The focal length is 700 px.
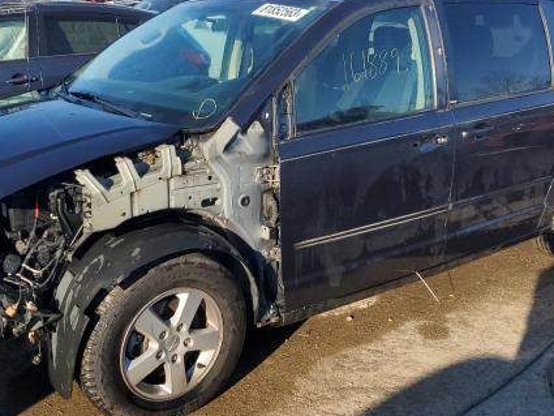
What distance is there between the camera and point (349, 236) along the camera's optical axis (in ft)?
11.4

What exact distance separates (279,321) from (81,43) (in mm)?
4170

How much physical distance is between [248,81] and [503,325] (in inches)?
85.0

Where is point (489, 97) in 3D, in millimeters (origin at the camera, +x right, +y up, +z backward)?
(1206, 631, -4014)

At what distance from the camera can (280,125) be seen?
3169 mm

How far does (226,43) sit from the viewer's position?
11.9ft

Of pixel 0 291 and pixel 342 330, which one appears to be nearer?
pixel 0 291

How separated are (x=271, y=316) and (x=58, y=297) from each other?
1.03 m

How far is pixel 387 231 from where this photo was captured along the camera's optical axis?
3.65 meters

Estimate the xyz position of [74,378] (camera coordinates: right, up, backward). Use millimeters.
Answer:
(-874, -738, -2978)

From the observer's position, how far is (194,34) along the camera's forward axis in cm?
385

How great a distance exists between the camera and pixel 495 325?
13.6 ft

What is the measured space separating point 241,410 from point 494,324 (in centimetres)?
172

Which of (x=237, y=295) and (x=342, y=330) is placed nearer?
(x=237, y=295)

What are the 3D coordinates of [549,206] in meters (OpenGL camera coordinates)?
(1.76, 0.01, -4.60)

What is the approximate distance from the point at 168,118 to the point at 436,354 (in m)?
1.91

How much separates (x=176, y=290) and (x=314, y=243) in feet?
2.43

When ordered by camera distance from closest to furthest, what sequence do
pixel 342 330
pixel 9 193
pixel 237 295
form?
1. pixel 9 193
2. pixel 237 295
3. pixel 342 330

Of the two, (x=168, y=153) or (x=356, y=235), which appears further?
(x=356, y=235)

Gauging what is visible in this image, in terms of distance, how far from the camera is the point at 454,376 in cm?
357

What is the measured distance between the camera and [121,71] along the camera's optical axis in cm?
384

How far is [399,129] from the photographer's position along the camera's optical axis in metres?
3.55

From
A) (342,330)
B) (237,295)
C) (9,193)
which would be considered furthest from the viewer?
(342,330)
